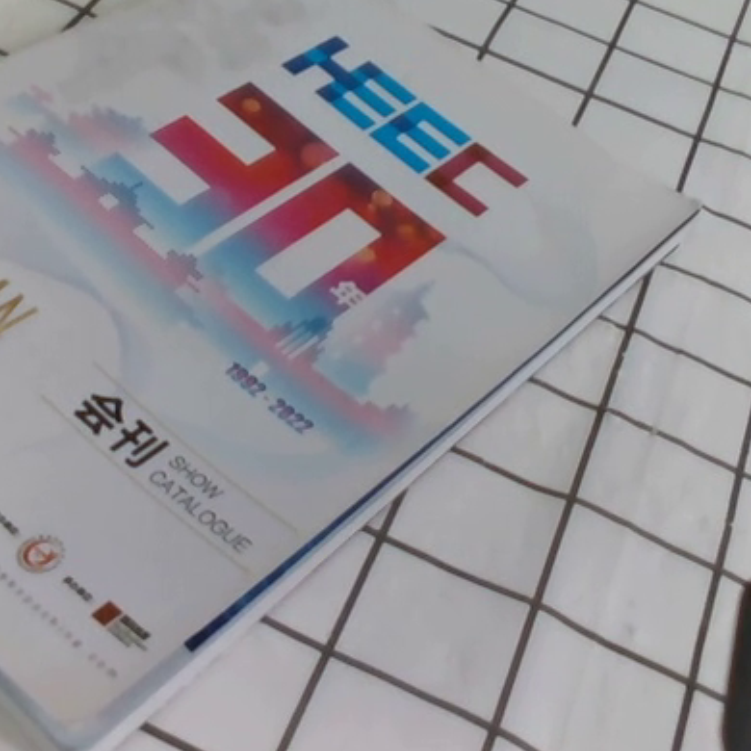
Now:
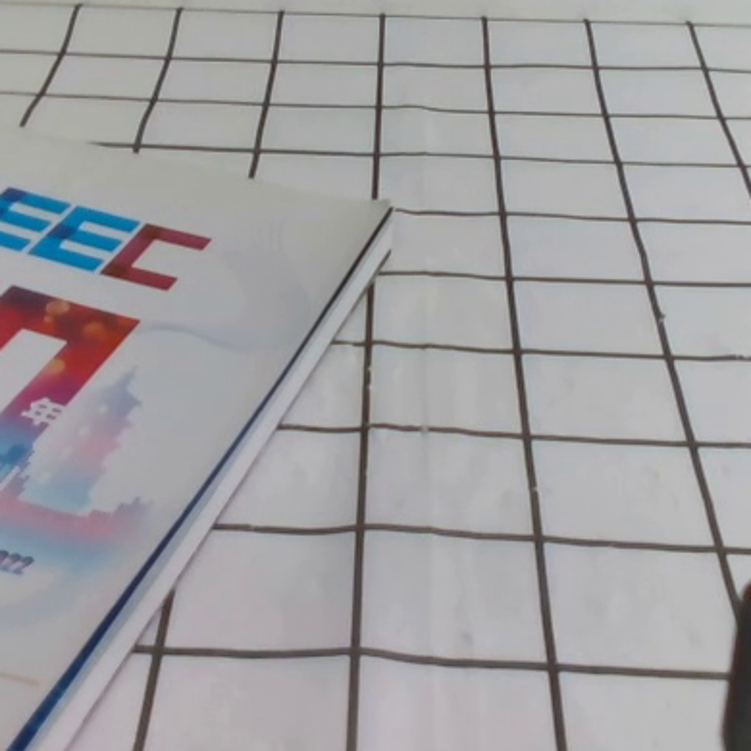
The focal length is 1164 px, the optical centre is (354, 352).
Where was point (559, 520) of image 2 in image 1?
[741, 561]
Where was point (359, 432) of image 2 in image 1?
[596, 411]
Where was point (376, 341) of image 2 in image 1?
[637, 330]
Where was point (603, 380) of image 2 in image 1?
out of view
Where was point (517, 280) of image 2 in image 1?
out of view
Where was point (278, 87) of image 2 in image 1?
[628, 30]
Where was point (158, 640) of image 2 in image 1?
[383, 527]
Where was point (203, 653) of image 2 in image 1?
[415, 553]
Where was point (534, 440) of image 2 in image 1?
[745, 478]
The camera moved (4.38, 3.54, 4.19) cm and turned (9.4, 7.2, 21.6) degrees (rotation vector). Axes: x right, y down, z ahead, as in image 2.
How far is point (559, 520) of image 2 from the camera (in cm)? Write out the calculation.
In image 1: (741, 561)
Lens distortion: small
Corrected for the turn = (741, 561) rotated by (-9.4, -7.2, -21.6) degrees = (681, 617)
Disparity in x = 681 − 559 = 122 px
Pixels from centre = 681 − 354 = 327 px
Depth = (focal length × move right − pixels from centre × move ahead) / disparity = (1164 × 4.38 − 327 × 4.19) / 122 = (5098.32 − 1370.13) / 122 = 3728.19 / 122 = 30.6 cm
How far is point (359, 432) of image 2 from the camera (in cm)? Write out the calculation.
In image 1: (596, 411)
Lens distortion: small
Corrected for the turn = (596, 411) rotated by (-9.4, -7.2, -21.6) degrees = (492, 532)
Disparity in x = 492 − 359 = 133 px
Pixels from centre = 492 − 354 = 138 px
Depth = (focal length × move right − pixels from centre × move ahead) / disparity = (1164 × 4.38 − 138 × 4.19) / 133 = (5098.32 − 578.22) / 133 = 4520.1 / 133 = 34.0 cm
